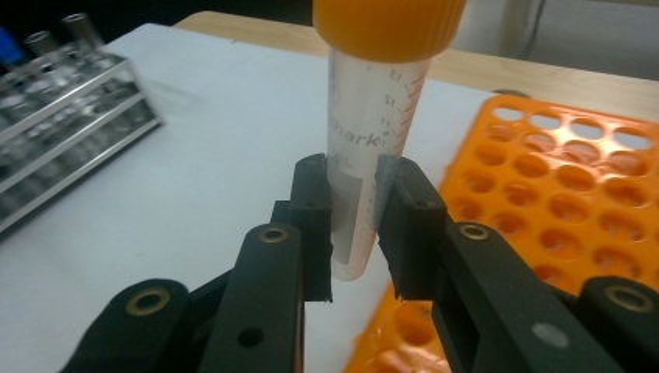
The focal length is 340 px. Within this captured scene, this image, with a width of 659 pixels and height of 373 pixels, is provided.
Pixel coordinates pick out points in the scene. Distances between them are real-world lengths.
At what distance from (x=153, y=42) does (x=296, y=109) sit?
302mm

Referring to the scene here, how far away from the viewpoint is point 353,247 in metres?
0.095

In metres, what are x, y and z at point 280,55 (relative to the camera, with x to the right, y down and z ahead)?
(-0.060, -0.163, 0.418)

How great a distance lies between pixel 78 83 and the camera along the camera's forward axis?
0.280 m

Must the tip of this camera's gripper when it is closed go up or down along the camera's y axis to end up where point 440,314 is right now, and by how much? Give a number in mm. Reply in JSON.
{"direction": "down", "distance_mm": 22}

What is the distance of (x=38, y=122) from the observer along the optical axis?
0.281 meters

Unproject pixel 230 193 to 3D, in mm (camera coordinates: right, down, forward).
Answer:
(-80, 6, 275)

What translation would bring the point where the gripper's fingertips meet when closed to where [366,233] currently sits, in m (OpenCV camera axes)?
(0.001, 0.006, -0.022)

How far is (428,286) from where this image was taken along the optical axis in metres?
0.081

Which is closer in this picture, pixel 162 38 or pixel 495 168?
pixel 495 168

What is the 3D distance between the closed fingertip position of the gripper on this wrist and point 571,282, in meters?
0.110

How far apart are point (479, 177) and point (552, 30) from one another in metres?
1.413

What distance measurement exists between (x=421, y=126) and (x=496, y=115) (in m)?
0.068

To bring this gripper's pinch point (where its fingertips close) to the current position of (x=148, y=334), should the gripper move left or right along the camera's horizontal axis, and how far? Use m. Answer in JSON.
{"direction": "left", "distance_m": 0.036}

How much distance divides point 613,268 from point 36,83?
420mm

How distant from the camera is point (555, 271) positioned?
152 mm

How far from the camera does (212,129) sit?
0.334 metres

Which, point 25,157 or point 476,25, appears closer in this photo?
point 25,157

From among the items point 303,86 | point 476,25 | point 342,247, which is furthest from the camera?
point 476,25

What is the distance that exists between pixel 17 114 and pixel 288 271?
314 mm

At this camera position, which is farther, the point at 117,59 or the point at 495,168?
the point at 117,59

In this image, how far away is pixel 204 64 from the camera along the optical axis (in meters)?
0.426

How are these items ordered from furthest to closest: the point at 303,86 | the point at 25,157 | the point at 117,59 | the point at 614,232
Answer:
the point at 303,86 > the point at 117,59 > the point at 25,157 > the point at 614,232

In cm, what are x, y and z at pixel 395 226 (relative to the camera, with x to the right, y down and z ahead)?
(1.6, 1.0, 8.2)

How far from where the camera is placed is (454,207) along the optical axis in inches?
7.11

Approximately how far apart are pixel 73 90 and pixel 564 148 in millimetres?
361

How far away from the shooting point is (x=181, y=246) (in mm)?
247
